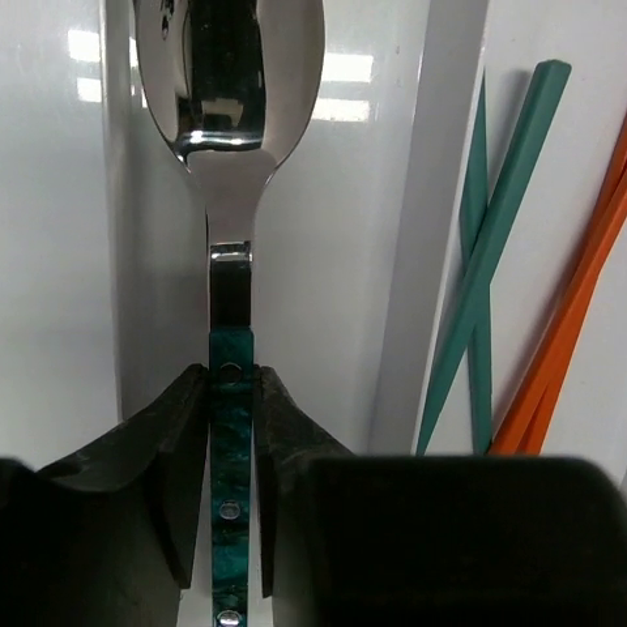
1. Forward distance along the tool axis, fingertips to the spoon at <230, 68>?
3.0 centimeters
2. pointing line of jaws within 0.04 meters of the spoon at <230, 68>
no
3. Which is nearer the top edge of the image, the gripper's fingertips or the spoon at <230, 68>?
the spoon at <230, 68>
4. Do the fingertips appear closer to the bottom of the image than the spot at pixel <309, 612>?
no
